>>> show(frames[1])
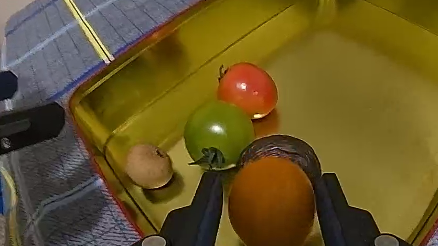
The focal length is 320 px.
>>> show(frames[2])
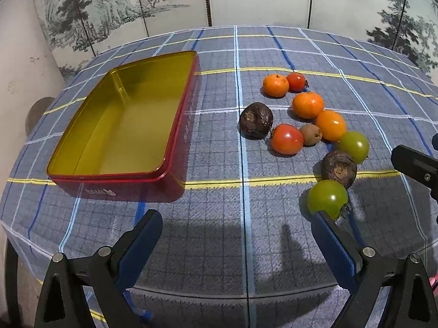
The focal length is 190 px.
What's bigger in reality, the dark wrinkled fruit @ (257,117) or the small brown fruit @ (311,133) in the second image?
dark wrinkled fruit

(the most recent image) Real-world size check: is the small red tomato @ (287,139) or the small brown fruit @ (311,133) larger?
small red tomato

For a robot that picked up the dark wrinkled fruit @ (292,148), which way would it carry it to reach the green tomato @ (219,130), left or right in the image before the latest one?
left

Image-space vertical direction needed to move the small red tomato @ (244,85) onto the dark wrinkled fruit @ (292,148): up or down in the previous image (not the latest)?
down

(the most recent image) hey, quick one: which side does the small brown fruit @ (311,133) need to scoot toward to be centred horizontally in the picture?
left

